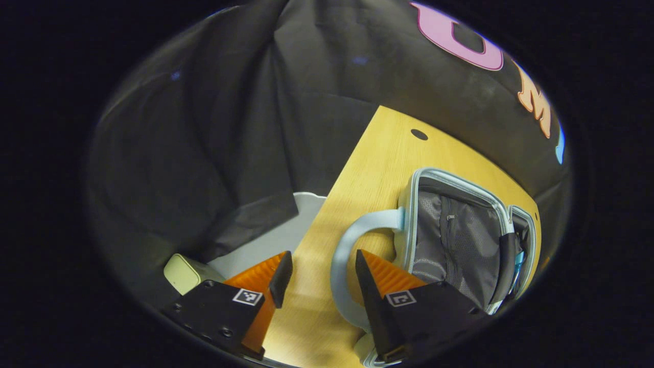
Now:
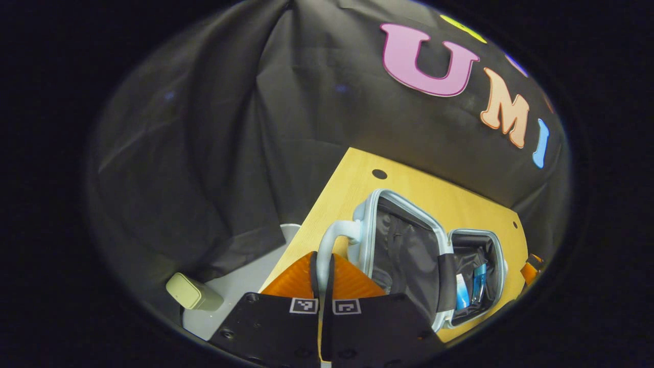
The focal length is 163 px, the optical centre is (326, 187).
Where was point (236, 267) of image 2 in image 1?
[242, 243]
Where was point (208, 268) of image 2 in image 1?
[211, 245]
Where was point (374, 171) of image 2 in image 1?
[413, 131]
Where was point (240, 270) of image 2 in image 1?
[246, 246]
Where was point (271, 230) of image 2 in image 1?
[282, 199]
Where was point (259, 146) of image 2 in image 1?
[273, 101]
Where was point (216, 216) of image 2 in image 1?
[220, 183]
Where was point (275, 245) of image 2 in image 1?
[286, 216]
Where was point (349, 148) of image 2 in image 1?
[379, 107]
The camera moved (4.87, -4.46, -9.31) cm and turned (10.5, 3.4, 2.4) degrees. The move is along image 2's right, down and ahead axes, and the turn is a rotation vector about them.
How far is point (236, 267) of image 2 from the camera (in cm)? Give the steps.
In image 1: (242, 243)
Lens distortion: too large to triangulate
Depth by eye ≈ 68.3 cm
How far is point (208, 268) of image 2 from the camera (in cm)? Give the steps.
In image 1: (211, 245)
Lens distortion: too large to triangulate
Depth by eye ≈ 55.3 cm
